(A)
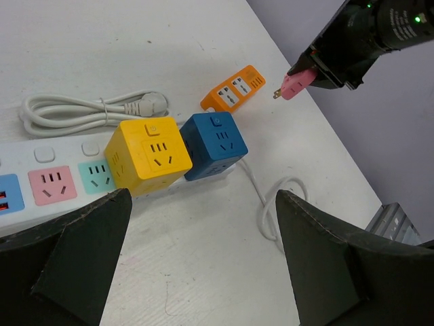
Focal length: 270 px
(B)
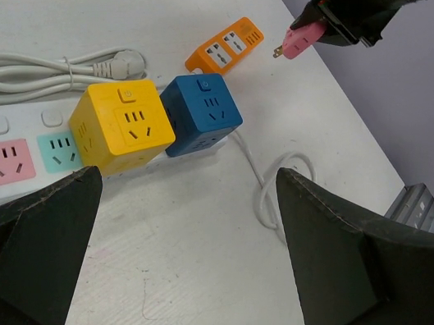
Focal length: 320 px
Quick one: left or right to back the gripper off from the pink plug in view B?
left
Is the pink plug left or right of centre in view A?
right
